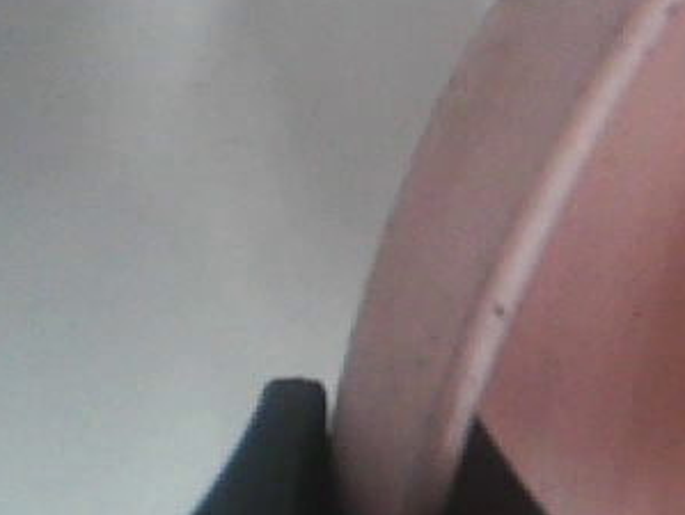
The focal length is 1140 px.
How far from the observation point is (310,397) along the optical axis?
115mm

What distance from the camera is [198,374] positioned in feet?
0.675

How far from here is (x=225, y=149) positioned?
19.6cm

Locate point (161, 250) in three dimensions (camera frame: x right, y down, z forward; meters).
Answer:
(-0.031, -0.001, 0.194)

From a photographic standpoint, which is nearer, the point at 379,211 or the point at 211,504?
the point at 211,504

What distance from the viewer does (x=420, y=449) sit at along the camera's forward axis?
0.293ft

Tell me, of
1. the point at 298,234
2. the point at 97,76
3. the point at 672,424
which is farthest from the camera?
the point at 298,234

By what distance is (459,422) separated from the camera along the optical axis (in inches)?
3.53

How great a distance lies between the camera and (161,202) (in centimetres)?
19.2

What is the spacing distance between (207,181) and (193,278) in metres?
0.017

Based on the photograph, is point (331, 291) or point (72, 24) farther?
point (331, 291)

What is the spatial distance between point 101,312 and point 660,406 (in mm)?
92

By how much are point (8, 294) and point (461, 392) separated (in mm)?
111

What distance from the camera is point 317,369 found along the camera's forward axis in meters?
0.221

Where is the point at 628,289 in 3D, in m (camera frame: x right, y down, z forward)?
(0.034, 0.004, 0.136)

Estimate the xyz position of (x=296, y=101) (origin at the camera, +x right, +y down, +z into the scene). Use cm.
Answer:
(-0.8, -2.8, 20.2)

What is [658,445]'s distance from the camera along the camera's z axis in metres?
0.150

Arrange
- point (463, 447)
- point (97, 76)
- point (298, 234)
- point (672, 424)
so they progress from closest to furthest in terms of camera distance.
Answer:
point (463, 447) → point (672, 424) → point (97, 76) → point (298, 234)

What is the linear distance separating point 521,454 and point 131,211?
0.084m

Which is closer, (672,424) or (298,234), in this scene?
(672,424)

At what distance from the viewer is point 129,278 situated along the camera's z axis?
0.631ft

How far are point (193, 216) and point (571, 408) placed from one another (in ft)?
0.273

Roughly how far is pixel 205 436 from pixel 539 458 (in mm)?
89
